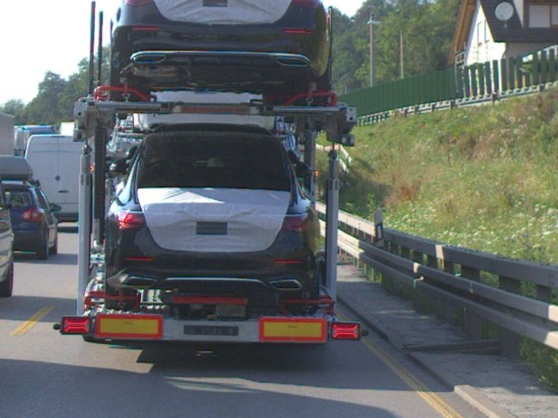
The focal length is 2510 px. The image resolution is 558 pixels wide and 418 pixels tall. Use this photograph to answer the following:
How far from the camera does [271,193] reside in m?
20.9

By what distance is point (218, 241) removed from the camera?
2056 cm

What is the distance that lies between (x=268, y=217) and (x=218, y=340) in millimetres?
1140

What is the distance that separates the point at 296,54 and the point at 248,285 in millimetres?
1927

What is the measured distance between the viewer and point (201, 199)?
20.7m

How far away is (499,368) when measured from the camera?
21409mm

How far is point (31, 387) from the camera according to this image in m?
19.2

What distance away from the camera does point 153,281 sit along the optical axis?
20738mm

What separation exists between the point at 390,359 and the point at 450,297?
26.3 ft

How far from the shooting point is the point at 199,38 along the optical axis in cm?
2042

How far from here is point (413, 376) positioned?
68.2 feet

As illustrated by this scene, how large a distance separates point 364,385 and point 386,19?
3003mm

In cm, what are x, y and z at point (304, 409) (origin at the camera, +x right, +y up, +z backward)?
(18, -140, -1763)

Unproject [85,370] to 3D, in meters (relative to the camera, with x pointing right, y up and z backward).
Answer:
(-1.62, -1.34, -20.90)

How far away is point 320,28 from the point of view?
808 inches

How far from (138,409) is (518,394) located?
3.06 m

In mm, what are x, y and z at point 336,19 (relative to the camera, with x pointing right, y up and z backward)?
(468, 1538, -20421)

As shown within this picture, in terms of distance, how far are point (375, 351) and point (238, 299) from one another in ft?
8.19
